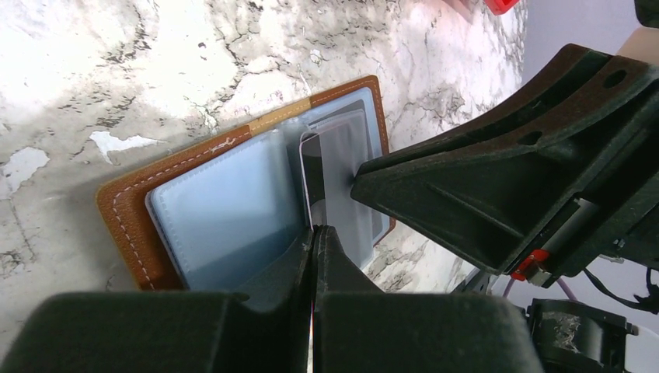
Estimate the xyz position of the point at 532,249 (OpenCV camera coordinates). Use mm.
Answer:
(90, 26, 150)

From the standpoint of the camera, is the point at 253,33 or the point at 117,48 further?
the point at 253,33

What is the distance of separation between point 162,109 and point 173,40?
2.3 cm

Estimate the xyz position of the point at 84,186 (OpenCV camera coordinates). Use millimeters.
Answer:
(-70, -1, 94)

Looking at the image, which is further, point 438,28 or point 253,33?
point 438,28

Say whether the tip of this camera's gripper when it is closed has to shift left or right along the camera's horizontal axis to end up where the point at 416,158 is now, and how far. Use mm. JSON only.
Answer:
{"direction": "right", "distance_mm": 49}

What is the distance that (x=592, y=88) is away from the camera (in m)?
0.129

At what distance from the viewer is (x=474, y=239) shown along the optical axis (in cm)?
16.2

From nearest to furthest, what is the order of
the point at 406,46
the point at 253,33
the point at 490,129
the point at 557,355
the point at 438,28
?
the point at 253,33
the point at 490,129
the point at 406,46
the point at 438,28
the point at 557,355

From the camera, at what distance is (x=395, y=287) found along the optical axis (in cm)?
26.2

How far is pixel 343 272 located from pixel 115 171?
74mm

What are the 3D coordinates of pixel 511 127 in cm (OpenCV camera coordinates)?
(8.4, -3.0, 15.7)

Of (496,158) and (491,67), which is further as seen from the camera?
(491,67)

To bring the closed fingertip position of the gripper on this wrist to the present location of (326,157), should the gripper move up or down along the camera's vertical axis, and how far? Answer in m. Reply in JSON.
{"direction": "up", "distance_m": 0.034}

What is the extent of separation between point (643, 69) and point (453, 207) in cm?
8.3

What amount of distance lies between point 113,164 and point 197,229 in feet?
0.103

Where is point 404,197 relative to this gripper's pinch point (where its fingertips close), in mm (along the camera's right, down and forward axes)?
(42, -15, 13)

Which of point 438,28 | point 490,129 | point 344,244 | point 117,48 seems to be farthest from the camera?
point 438,28

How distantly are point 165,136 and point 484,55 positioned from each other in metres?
0.379

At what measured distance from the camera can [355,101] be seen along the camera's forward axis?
182 millimetres

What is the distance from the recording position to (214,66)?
0.122 meters

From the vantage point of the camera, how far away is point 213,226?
0.382 feet

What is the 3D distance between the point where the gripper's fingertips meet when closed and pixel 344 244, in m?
0.035

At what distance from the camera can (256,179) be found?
5.12 inches

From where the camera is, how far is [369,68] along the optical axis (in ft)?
0.658

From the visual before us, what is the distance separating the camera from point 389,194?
6.43 inches

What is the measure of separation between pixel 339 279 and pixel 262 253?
0.059 m
